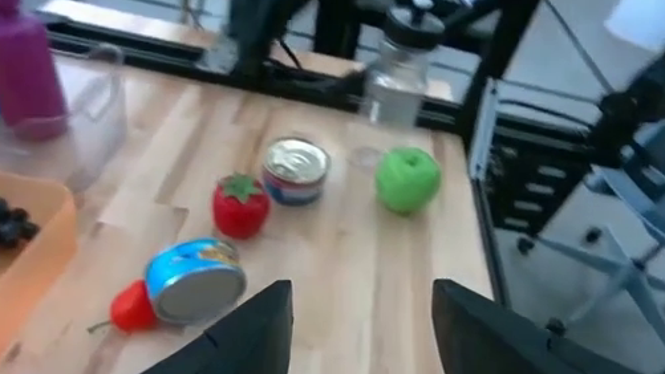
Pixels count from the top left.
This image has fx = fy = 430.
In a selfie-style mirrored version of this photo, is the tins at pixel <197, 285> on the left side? no
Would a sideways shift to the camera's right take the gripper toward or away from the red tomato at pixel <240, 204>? away from
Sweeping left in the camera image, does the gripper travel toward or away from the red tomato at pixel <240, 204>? toward
